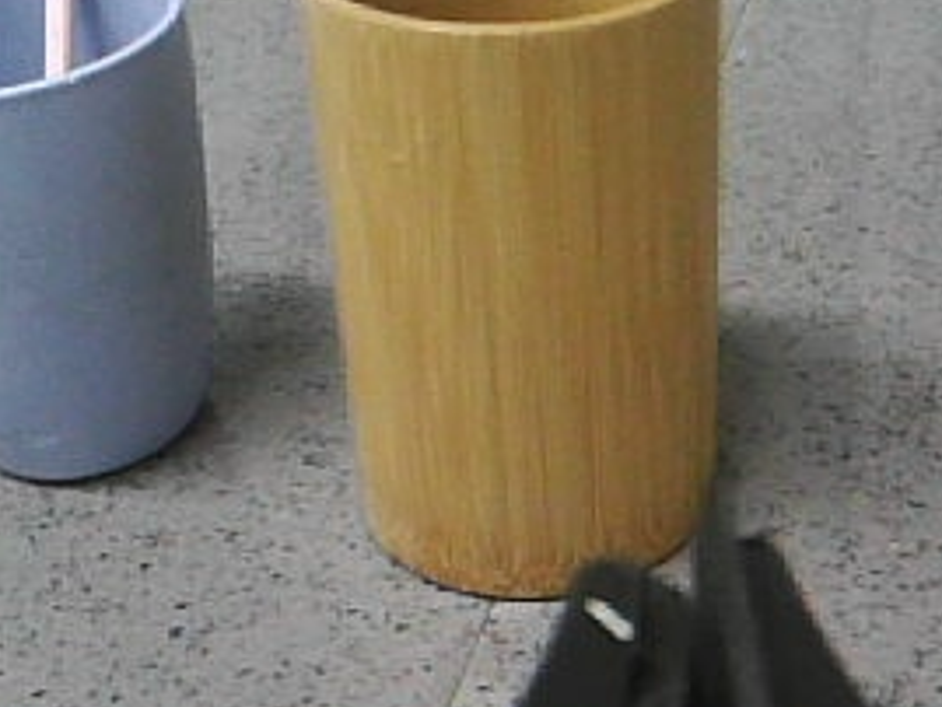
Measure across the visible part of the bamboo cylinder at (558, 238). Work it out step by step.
Actual size ≈ 7.5 cm
Edge pixels: (334, 238), (716, 238)
Size in pixels = 716 − 334 = 382 px
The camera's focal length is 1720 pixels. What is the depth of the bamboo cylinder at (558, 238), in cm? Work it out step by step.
Distance from the camera = focal length × actual size / size in pixels = 1720 × 7.5 / 382 = 33.8 cm
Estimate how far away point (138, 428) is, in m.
0.394
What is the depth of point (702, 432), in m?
0.368
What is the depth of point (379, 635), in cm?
35.2
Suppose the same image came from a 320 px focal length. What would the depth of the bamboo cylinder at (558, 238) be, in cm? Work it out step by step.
Distance from the camera = focal length × actual size / size in pixels = 320 × 7.5 / 382 = 6.3 cm
